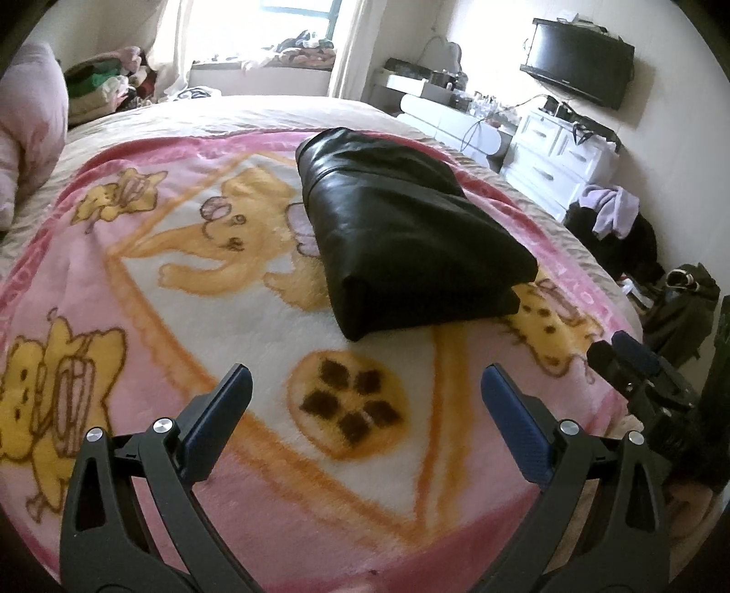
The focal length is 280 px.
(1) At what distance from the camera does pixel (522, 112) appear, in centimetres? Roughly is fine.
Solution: 130
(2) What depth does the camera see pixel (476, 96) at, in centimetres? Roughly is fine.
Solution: 170
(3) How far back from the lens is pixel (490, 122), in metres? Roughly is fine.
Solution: 1.41
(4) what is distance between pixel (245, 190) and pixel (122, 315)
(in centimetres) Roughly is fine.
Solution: 27
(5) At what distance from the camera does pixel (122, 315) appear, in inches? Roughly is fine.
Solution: 7
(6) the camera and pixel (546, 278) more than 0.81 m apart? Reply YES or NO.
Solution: NO.
